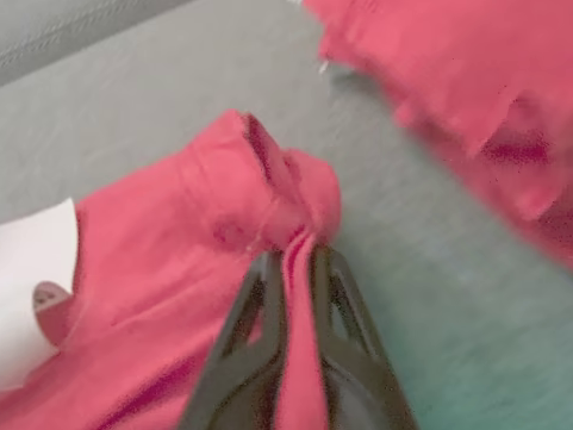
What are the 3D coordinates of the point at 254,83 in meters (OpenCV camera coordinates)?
(-0.012, -0.049, 0.220)

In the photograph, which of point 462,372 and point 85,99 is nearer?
point 462,372

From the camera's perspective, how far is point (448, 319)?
13.3cm

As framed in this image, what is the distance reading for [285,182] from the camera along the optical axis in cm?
13.2

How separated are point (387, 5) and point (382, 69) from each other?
0.079 ft

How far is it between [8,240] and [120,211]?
0.04m

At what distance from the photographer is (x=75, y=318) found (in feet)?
0.45

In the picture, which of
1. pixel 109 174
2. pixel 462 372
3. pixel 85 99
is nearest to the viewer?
pixel 462 372

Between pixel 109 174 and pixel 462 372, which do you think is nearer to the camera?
pixel 462 372

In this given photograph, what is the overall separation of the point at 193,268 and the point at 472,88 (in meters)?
0.08

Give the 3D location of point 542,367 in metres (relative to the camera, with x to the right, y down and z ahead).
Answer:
(0.053, 0.031, 0.120)

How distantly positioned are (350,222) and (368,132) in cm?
3.5

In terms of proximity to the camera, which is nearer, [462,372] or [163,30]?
[462,372]

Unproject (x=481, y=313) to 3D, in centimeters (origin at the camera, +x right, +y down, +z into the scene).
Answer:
(4.4, 2.2, 13.1)

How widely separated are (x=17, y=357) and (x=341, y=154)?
0.339 feet

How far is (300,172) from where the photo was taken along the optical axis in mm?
138

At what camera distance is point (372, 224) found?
157 mm

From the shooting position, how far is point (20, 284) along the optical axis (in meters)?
0.15

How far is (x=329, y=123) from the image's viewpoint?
0.622 ft

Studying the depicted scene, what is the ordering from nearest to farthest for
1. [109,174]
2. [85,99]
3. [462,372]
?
1. [462,372]
2. [109,174]
3. [85,99]

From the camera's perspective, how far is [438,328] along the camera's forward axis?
0.13m

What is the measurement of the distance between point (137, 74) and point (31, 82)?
0.256 ft

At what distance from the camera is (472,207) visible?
151 millimetres
